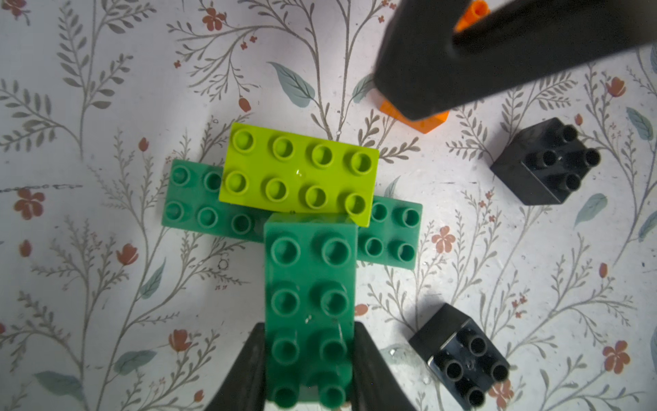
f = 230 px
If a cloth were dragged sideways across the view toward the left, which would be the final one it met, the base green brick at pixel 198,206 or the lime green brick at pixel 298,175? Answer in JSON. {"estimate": "the base green brick"}
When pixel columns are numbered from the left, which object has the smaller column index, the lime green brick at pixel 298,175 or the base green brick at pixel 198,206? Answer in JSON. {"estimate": "the base green brick"}
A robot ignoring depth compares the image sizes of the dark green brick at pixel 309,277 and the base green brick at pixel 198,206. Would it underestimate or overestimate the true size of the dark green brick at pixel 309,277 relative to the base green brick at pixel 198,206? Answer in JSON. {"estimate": "overestimate"}
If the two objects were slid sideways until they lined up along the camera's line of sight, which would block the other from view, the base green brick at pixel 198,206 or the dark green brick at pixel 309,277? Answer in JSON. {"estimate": "the dark green brick"}
